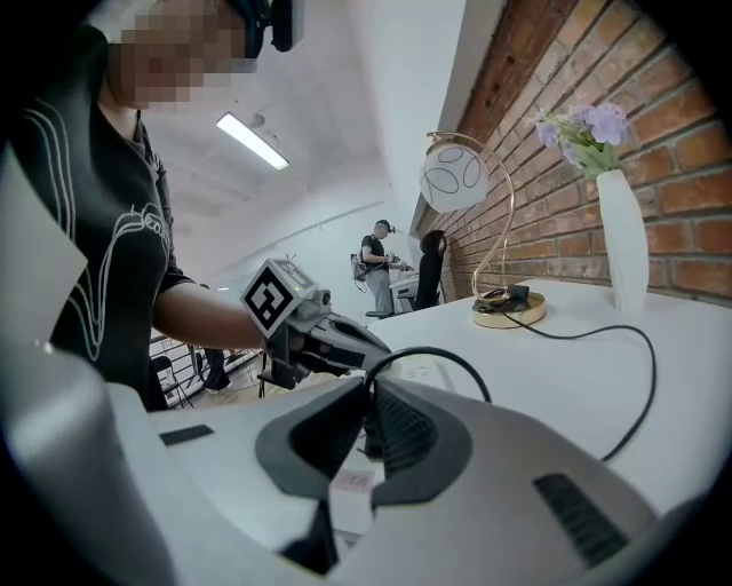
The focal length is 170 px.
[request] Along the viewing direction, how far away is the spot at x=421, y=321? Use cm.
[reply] Approximately 45.5 cm.
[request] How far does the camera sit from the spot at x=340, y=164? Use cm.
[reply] Around 280.2 cm.
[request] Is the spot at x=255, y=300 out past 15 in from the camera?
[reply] no
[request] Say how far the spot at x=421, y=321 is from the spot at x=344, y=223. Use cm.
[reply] It's about 287.9 cm.
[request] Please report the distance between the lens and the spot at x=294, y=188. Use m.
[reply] Estimated at 2.988 m.
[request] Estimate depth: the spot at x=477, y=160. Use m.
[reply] About 0.219 m.
